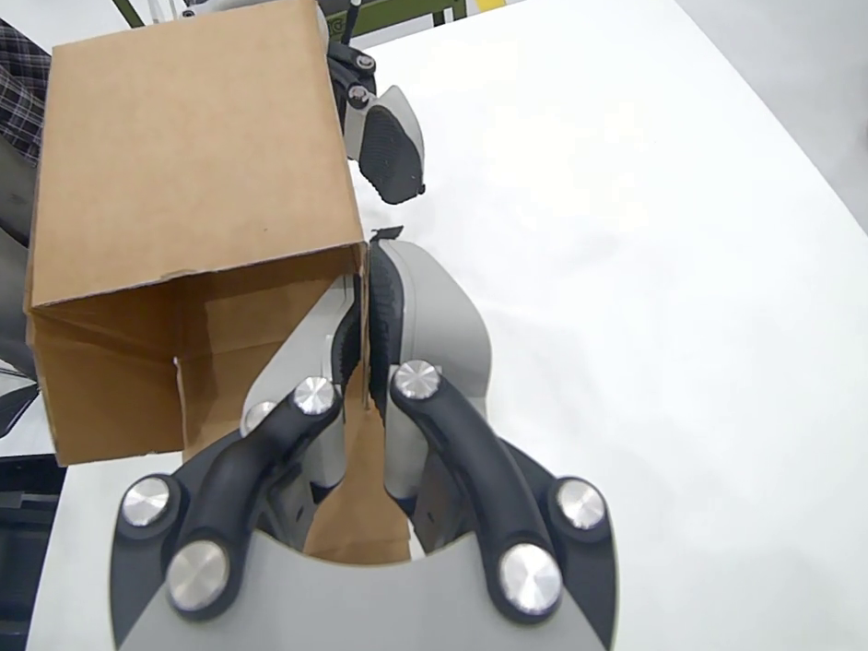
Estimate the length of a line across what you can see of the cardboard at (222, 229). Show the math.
True size ≈ 8.3 cm
Endpoints: (30, 268), (355, 203)
Size in pixels = sqrt((355 - 30)^2 + (268 - 203)^2) = 331 px
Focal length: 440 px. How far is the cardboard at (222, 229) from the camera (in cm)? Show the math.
Depth = focal length * true size / size in pixels = 440 * 8.3 / 331 = 11.0 cm
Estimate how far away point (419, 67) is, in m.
0.482
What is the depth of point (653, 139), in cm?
35.0
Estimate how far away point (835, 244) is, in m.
0.269
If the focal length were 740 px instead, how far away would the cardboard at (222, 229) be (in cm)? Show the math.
Depth = focal length * true size / size in pixels = 740 * 8.3 / 331 = 18.6 cm
